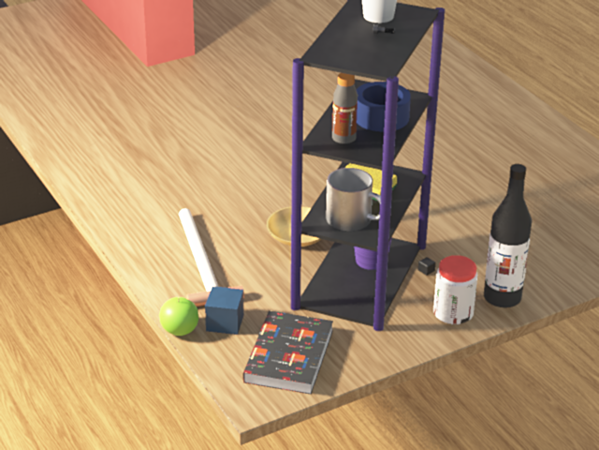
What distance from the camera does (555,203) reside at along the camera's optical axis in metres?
2.942

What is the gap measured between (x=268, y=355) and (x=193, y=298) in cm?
22.6

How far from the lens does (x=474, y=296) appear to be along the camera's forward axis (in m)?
2.582

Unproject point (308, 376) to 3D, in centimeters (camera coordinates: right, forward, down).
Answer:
(1.6, 243.0, 27.3)

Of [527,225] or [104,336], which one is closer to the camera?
[527,225]

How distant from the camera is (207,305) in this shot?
2536 mm

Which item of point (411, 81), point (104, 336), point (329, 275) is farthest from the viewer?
point (104, 336)

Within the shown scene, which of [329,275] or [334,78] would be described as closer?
[329,275]

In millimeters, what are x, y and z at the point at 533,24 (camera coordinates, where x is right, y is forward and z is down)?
(935, 5359, -797)

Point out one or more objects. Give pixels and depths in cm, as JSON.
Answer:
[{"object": "cube", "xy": [225, 310], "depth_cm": 253.4}, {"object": "hammer", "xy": [199, 259], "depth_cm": 272.0}]

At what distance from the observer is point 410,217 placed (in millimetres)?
2894

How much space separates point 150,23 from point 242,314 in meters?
1.063

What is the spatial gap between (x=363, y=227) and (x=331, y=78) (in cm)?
94.2

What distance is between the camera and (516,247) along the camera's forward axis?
255.8 centimetres

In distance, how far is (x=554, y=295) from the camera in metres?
2.673

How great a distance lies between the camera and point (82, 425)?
3.454m

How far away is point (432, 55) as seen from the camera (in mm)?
2540

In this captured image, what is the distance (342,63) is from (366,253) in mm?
512
